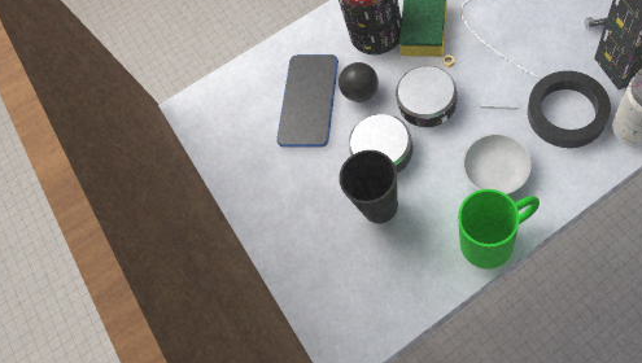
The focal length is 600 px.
Q1. Looking at this photo, what's the depth of the phone near 308,101?
Options: 0.876 meters | 0.530 meters
A1. 0.876 meters

Q2. Say whether the cup near 370,184 is located less than 1.7 meters from the camera that shot this.
Options: Yes | No
A2. Yes

Q3. Tell me the distance from the viewpoint to the spot at 607,192.
Options: 2.587 meters | 0.732 meters | 0.389 meters | 1.376 meters
A3. 0.732 meters

Q4. Q: distance between the cup near 370,184 and the jar near 370,5?
Options: 0.166 meters | 0.239 meters
A4. 0.239 meters

Q5. How much distance separates the camera from the mug near 490,226?
Options: 0.748 meters | 1.076 meters
A5. 0.748 meters

Q6. What depth would a depth sensor at the camera report for the jar near 370,5?
Options: 0.791 meters | 1.641 meters | 3.403 meters
A6. 0.791 meters

